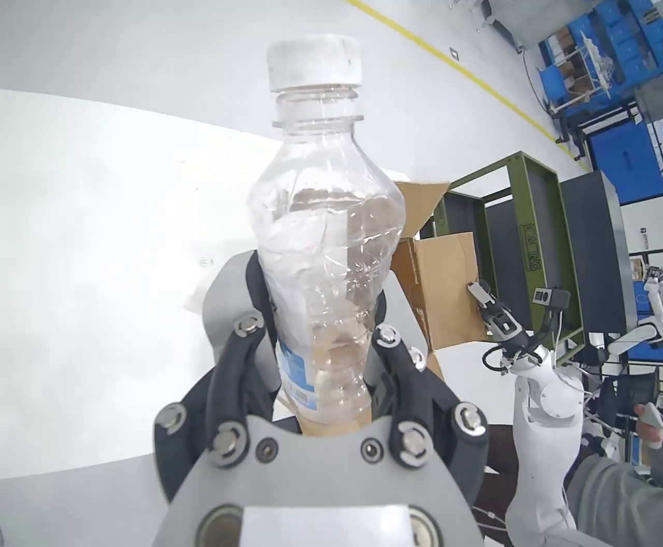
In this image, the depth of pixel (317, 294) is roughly 3.9 in.
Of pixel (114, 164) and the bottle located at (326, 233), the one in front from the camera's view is the bottle located at (326, 233).
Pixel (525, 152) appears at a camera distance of 112.9 in.
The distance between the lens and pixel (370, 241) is 3.6 in.
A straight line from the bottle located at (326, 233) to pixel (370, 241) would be 0.7 in long.
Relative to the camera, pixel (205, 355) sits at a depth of 17.2 in.
